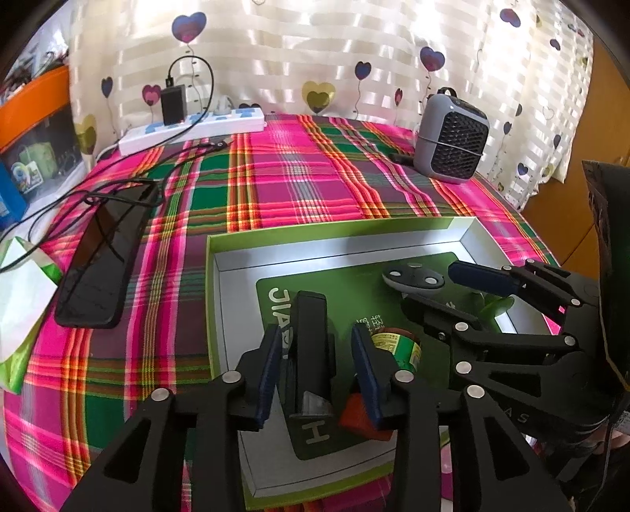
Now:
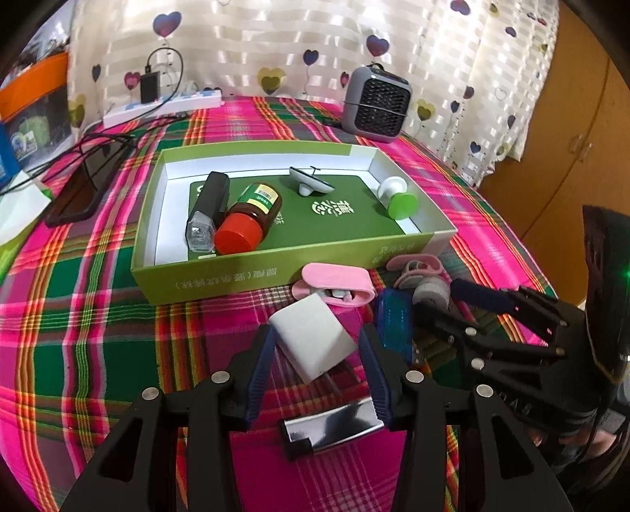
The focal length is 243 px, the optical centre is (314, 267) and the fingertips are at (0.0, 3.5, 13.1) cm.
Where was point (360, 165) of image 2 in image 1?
[453, 236]
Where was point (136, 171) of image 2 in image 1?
[168, 244]
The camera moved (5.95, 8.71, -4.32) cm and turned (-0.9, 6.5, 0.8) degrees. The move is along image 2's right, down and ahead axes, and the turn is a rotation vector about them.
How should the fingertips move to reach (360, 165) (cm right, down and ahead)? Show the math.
In image 1: (453, 236)
Lens distortion: too large to triangulate
Estimated depth ≈ 27.1 cm
Right of the camera ≈ 5.5 cm
Down from the camera ≈ -12.3 cm
Offset = (right, down, depth) − fingertips = (5.5, -12.3, 27.1) − (0.0, 3.5, 13.1) = (5.5, -15.8, 14.0) cm
Would closing now pinch that exact spot? no
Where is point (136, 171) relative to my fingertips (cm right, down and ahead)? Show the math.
In image 1: (168, 244)
Lens distortion: too large to triangulate
Estimated depth ≈ 19.9 cm
Right of the camera ≈ -19.6 cm
Down from the camera ≈ -10.5 cm
Offset = (right, down, depth) − fingertips = (-19.6, -10.5, 19.9) − (0.0, 3.5, 13.1) = (-19.6, -14.0, 6.8) cm
Would closing now pinch that exact spot? no
